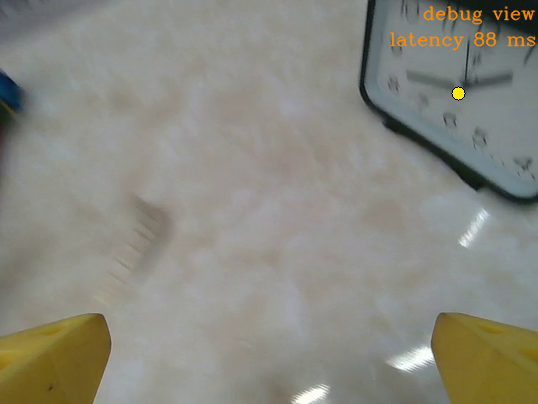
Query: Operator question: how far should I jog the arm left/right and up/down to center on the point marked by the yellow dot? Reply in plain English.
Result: Needs 11.5cm to the right and 4.7cm up to point at the point marked by the yellow dot.
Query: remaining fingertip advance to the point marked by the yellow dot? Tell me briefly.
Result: Roughly 14.0cm.
